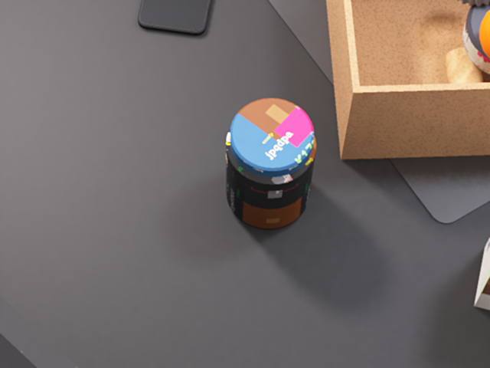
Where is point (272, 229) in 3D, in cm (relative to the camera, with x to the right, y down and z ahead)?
(2.6, 4.2, 106.9)

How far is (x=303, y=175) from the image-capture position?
1000 millimetres

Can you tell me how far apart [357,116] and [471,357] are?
234 millimetres

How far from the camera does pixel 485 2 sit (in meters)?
1.10

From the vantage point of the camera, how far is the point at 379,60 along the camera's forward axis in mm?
1157

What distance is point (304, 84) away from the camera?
3.770 feet

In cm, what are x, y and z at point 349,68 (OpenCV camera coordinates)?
(9.2, -10.1, 102.3)

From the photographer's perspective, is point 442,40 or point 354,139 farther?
point 442,40

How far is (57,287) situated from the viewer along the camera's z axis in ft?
3.43

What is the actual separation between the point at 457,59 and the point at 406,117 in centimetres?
11.6

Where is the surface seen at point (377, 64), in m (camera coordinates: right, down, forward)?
(0.131, -0.119, 1.156)

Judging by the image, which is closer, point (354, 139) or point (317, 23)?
point (354, 139)

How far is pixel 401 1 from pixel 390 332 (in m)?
0.36

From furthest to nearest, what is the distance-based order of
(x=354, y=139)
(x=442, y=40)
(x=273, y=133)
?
(x=442, y=40) → (x=354, y=139) → (x=273, y=133)

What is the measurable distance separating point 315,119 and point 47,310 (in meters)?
0.32

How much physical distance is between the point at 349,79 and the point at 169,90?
20.4 cm

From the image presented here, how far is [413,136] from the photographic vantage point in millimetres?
1075

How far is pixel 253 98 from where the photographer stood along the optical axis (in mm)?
1141

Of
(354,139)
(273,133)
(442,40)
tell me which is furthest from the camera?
(442,40)

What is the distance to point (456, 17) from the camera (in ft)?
3.88

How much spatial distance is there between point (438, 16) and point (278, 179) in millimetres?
307

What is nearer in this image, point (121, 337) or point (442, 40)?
point (121, 337)

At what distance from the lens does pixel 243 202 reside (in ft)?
3.40
